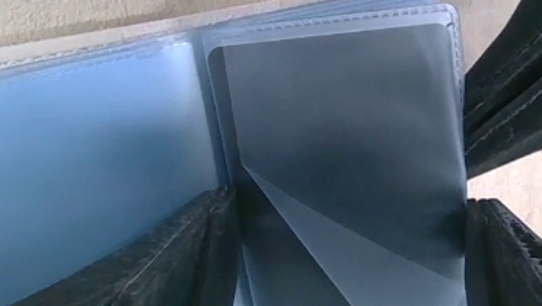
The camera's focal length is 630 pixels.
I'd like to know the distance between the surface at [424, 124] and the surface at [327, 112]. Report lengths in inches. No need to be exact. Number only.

1

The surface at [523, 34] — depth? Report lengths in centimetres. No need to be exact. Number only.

12

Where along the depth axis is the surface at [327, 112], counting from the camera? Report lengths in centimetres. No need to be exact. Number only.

14

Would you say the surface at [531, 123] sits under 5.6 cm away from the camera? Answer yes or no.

no

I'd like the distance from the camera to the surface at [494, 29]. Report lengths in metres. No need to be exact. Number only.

0.21

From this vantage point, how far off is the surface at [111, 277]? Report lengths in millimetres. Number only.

98

